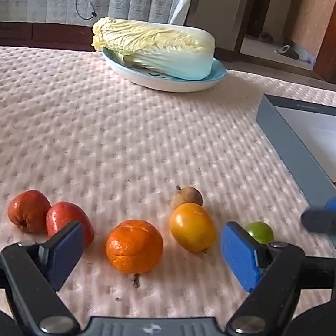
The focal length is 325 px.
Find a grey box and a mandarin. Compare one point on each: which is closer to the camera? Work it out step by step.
Grey box: pixel (289, 141), depth ≈ 35.7 cm
Mandarin: pixel (134, 247), depth ≈ 20.2 cm
Depths: 20.2 < 35.7
Answer: mandarin
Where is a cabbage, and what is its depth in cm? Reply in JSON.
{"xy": [154, 54], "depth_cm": 47.9}
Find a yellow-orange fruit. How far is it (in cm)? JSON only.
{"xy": [192, 227], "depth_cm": 23.0}
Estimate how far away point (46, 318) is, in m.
0.060
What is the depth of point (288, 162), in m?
0.361
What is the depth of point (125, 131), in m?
0.367
